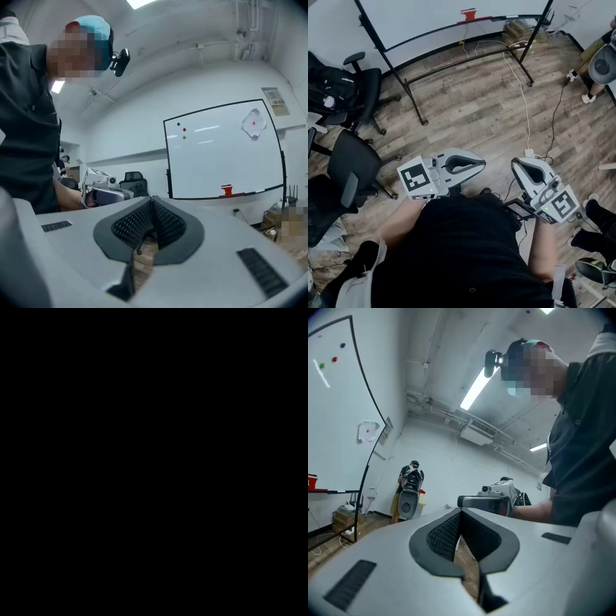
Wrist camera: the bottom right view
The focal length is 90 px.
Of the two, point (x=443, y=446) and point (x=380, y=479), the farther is point (x=443, y=446).
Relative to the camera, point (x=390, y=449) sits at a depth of 2.1 m.
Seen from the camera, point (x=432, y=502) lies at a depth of 2.2 m.
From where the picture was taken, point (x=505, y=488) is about 0.2 m away.
